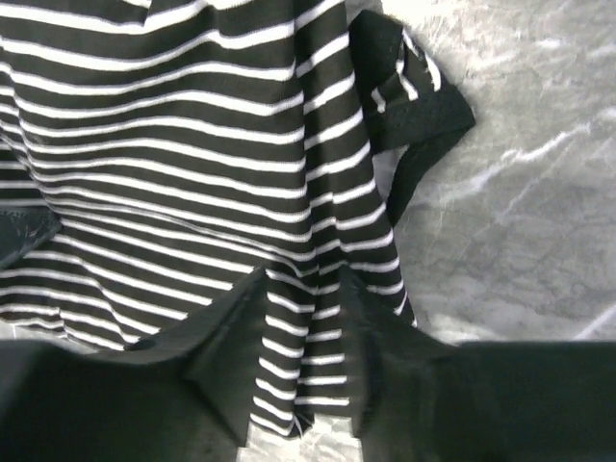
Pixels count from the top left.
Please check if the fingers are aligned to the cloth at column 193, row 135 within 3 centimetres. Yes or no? no
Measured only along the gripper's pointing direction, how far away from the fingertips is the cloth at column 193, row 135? ~25 millimetres
